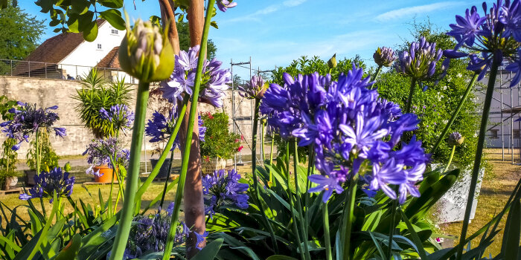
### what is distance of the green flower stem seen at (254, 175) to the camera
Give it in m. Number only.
1.50

